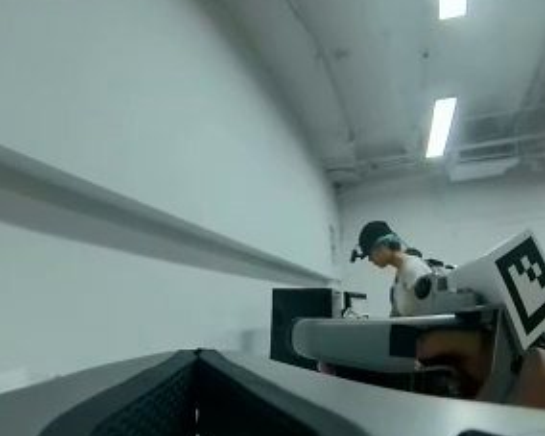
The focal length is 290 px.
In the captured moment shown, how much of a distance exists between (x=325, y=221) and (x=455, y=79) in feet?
6.682

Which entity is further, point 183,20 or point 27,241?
point 183,20

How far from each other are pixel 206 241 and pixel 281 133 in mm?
1312

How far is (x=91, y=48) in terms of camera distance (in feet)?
2.436

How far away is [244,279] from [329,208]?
214.0 centimetres

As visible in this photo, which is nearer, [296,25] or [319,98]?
[296,25]

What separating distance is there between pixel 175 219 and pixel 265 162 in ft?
3.349

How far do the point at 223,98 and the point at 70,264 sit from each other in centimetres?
121.0

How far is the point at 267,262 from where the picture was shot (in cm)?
216.0

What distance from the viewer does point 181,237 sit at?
1.303 meters

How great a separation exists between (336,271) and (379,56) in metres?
2.495

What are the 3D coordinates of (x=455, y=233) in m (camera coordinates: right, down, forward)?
(2.403, 0.214, 3.642)

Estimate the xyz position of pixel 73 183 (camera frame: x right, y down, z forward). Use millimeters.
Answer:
(-593, -102, 727)

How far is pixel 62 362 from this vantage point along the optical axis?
693 millimetres

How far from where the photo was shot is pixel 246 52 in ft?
6.487

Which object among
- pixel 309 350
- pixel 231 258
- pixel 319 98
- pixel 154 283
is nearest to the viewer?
pixel 309 350

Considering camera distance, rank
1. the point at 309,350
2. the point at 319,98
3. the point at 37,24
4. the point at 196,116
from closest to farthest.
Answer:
the point at 309,350
the point at 37,24
the point at 196,116
the point at 319,98

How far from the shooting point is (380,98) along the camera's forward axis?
284.3cm

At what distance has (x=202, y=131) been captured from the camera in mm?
1321

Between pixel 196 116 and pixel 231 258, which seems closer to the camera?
pixel 196 116

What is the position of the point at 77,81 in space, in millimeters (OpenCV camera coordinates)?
(-584, -428, 696)

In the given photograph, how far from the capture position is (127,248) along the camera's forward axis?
39.33 inches

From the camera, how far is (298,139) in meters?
2.869
